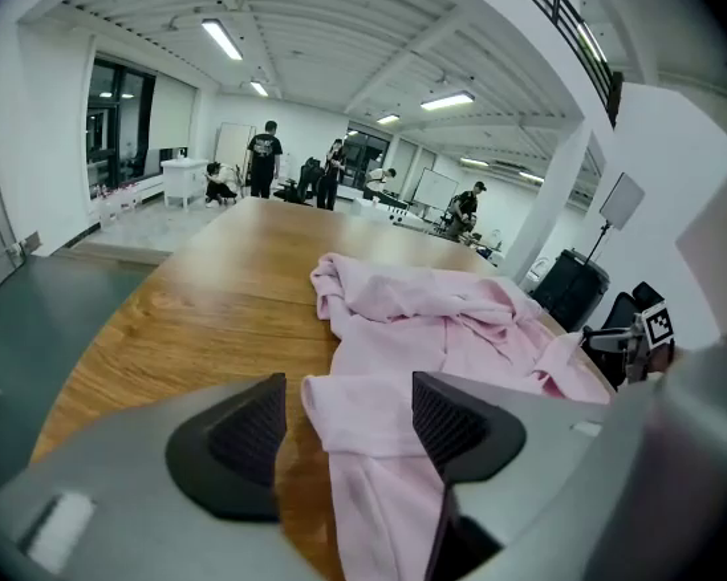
Behind the spot at pixel x=281, y=250, at a greater camera distance, sits the spot at pixel x=265, y=223, by 78 mm.
The distance between the lens and the spot at pixel x=235, y=239 is 338 mm.
Behind the spot at pixel x=174, y=345, at a greater camera distance, sits the spot at pixel x=402, y=255, by 367 mm.
The scene depth at the spot at pixel x=296, y=231 is 448 mm.
Along the camera's viewing axis, the spot at pixel x=528, y=304 is 408 mm out.
